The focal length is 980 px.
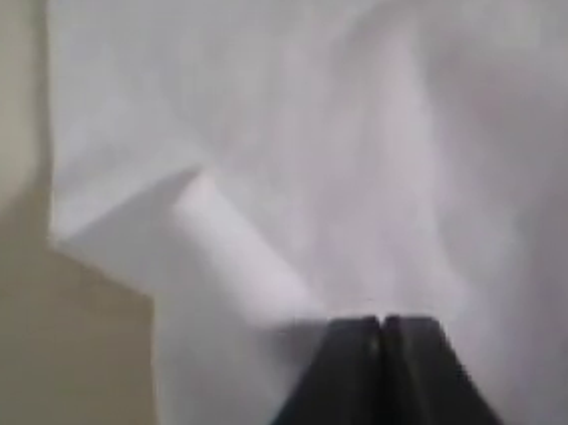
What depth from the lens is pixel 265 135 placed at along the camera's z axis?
17.1cm

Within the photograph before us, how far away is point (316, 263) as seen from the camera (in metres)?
0.170

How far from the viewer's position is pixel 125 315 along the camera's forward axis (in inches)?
6.80

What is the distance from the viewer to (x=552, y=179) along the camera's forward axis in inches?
6.55

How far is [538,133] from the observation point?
16.6cm

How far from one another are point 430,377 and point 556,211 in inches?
3.02

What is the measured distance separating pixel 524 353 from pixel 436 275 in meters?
0.020

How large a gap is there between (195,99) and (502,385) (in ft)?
0.235

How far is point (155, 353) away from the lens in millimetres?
170

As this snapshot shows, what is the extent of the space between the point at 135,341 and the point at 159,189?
26 millimetres

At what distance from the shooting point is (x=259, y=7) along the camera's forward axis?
0.558ft

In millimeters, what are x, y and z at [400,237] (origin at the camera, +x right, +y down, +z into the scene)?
(20, 4, 169)

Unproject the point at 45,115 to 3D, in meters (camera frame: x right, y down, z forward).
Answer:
(-0.041, -0.017, 0.175)

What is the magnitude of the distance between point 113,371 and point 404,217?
0.055m

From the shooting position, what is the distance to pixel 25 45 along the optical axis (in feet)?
0.575

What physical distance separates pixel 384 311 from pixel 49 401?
0.191ft

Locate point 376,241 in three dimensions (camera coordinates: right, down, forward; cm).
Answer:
(1.6, 0.5, 16.9)

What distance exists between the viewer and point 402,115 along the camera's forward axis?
0.169 m
